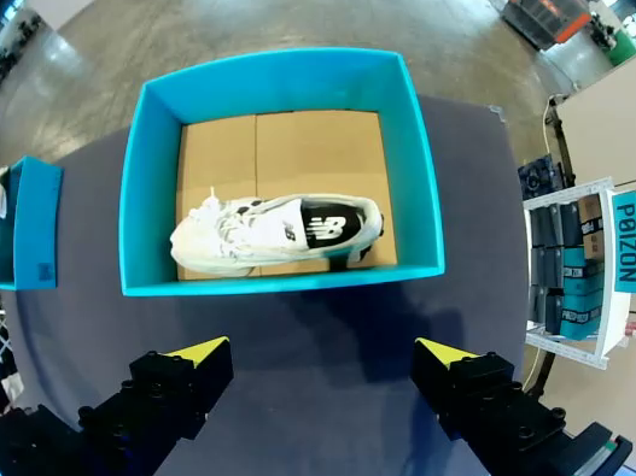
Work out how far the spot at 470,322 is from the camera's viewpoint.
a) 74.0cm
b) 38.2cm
b
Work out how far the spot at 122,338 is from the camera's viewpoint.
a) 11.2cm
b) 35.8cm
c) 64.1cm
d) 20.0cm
b
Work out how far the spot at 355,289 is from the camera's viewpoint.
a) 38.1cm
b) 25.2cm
a
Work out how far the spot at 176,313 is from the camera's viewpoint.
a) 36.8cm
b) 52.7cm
a
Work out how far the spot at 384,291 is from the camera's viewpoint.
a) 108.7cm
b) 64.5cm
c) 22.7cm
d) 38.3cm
d
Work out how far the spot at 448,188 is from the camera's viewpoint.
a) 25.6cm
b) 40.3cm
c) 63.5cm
b
